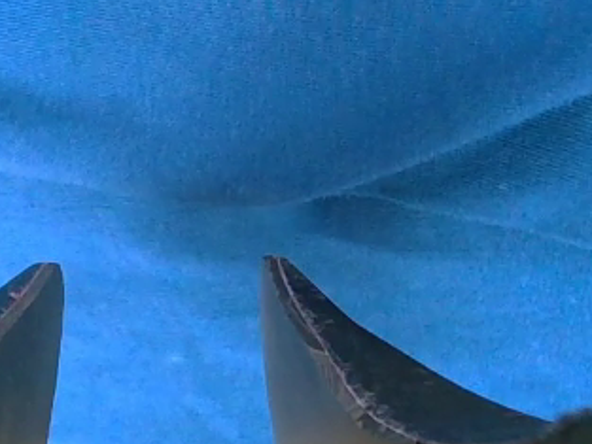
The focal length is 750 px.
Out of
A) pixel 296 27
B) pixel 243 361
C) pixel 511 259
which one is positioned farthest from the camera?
pixel 243 361

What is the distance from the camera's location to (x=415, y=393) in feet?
0.274

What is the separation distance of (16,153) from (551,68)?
0.111 m

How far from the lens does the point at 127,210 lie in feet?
0.560

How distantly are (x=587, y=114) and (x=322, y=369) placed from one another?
78 mm

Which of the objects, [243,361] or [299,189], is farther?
[243,361]

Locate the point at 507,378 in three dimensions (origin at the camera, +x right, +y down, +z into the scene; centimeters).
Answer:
(4.7, 3.5, 17.8)

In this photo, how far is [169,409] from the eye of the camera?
0.688ft

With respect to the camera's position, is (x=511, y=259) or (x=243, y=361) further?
(x=243, y=361)

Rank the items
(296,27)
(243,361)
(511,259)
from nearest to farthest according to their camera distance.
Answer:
(296,27), (511,259), (243,361)

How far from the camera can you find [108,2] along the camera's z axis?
14.2 cm

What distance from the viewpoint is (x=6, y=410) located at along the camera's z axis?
3.93 inches

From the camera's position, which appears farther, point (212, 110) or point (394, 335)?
point (394, 335)

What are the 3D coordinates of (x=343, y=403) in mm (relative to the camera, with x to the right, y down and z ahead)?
(5, 19, 80)

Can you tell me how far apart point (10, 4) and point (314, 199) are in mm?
76

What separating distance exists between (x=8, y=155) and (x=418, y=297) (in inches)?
3.79

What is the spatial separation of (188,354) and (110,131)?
0.223 feet

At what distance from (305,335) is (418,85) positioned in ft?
0.189

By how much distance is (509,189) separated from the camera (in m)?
0.149

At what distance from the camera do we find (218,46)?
14.2 centimetres

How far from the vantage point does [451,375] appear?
0.586 feet

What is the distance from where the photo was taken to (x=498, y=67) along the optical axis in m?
0.134

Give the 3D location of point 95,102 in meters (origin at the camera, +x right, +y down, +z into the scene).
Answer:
(-0.042, -0.025, 0.153)
